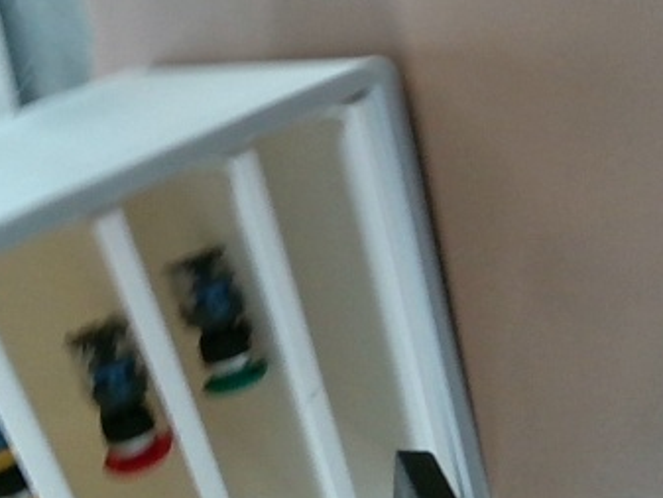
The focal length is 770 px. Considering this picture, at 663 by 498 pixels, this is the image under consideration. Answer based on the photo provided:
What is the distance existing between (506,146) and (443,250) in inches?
3.30

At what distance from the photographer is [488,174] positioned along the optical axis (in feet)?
1.18

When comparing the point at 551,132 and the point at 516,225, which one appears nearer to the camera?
the point at 551,132

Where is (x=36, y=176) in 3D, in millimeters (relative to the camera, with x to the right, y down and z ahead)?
(-134, -33, 332)

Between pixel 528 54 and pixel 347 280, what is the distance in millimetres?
178

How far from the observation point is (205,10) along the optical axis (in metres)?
0.52

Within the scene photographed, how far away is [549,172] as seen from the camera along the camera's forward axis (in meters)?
0.33

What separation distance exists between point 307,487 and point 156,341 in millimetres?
157

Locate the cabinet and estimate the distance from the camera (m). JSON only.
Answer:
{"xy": [386, 152], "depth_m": 0.381}

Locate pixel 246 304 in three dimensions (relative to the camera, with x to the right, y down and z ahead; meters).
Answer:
(-0.047, 0.030, 0.418)

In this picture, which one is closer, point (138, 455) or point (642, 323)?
point (642, 323)

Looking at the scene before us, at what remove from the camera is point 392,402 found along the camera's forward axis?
1.514 feet

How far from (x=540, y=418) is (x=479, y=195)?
0.12m

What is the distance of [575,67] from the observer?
297mm

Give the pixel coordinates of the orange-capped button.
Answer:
[0,453]

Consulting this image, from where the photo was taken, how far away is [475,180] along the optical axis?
1.206 feet

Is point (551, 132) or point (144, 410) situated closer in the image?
point (551, 132)

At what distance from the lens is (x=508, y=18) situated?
31.2 centimetres

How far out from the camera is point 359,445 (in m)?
0.50
